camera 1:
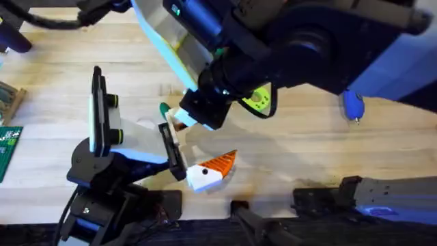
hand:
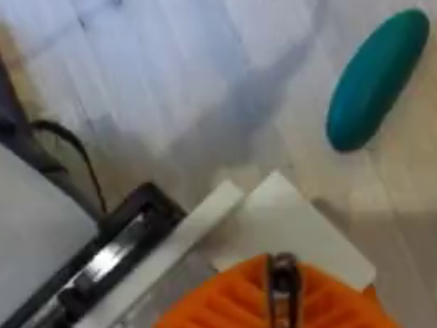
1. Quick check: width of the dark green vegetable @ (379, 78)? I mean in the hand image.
3.4 cm
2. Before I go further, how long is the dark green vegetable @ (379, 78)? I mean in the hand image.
9.1 cm
